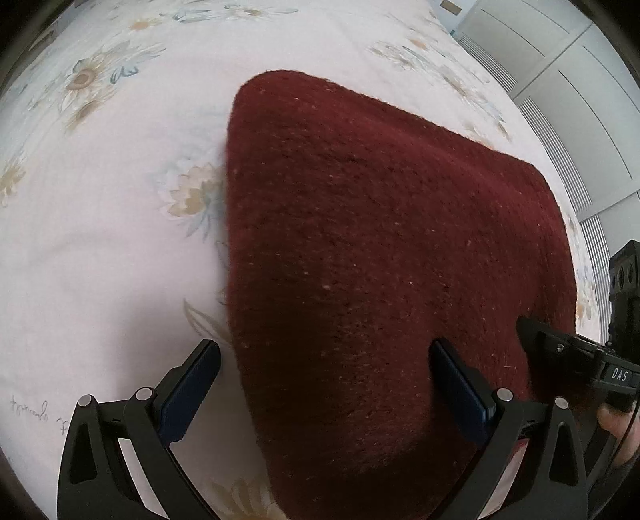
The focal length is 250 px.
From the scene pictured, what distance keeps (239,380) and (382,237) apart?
93 mm

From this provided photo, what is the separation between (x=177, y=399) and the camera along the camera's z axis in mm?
64

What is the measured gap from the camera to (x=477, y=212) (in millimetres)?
128

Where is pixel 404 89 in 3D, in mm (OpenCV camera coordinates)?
(97, -211, 220)

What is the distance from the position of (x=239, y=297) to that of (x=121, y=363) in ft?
0.26

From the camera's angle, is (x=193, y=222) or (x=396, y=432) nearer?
(x=396, y=432)

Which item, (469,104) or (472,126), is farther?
(469,104)

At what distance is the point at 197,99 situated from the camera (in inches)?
5.55

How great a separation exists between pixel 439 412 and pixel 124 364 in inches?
6.21

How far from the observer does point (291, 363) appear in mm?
88

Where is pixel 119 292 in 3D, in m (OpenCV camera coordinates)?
(-0.109, 0.013, 0.098)

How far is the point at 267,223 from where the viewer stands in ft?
0.33

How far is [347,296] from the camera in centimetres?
9.5

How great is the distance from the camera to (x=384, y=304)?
0.324 feet

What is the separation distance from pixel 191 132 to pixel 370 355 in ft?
0.57

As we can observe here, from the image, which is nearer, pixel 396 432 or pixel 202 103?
pixel 396 432

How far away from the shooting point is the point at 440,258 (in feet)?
0.38

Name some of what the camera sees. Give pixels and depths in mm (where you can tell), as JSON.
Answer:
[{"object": "dark red knit", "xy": [380, 260], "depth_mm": 103}, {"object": "bed sheet", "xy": [100, 248]}]
